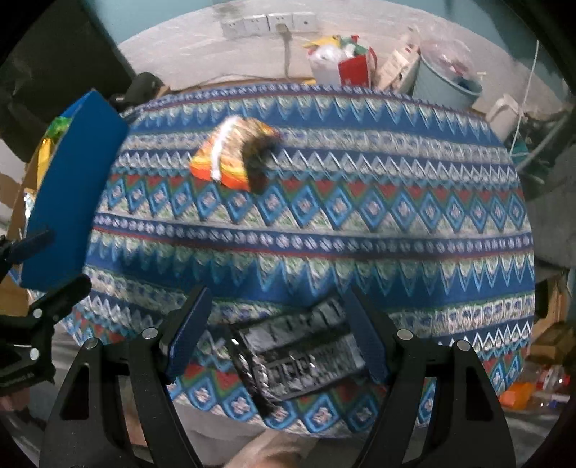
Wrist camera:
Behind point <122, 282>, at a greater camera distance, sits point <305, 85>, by 3.3 cm.
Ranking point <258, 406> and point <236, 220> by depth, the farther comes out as point <236, 220>.
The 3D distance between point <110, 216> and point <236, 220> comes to 17.8 cm.
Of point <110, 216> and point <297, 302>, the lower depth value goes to point <297, 302>.
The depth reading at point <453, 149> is 20.9 cm.
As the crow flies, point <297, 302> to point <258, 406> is 10.1 cm.
